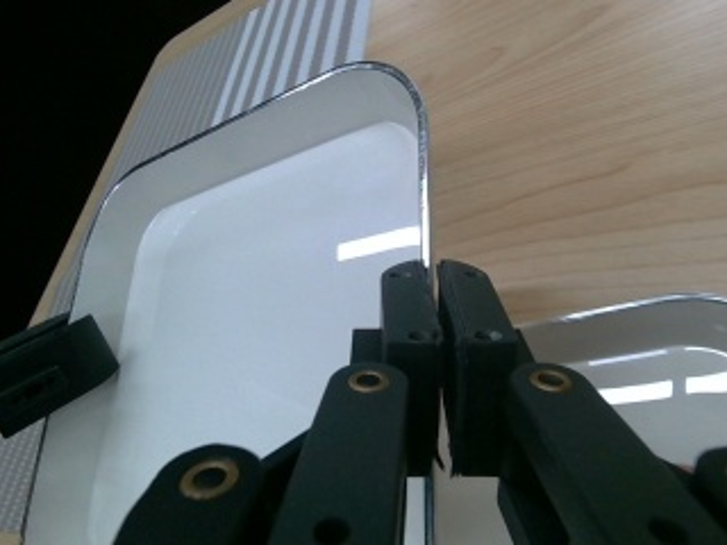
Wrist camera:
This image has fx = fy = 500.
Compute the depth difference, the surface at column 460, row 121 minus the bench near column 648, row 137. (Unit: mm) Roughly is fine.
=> 63 millimetres
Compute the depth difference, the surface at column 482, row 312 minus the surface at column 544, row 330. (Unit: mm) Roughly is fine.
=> -78 millimetres
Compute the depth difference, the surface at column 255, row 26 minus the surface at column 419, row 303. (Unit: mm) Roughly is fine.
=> 367 millimetres
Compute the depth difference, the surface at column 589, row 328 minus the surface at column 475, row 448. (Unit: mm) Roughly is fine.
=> 74 millimetres
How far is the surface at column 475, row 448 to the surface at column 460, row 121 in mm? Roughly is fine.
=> 198 millimetres
